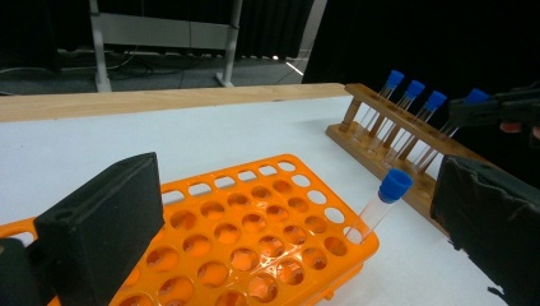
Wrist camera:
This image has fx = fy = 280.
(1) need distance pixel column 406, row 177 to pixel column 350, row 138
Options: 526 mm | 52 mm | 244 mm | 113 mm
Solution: 244 mm
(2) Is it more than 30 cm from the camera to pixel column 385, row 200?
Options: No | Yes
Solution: No
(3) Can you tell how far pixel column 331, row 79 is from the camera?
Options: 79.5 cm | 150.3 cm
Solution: 150.3 cm
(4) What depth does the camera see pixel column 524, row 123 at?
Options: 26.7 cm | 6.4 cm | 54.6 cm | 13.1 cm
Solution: 26.7 cm
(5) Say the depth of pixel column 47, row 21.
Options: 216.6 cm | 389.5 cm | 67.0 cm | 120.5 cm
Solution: 120.5 cm
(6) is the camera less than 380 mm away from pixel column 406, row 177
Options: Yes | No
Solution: Yes
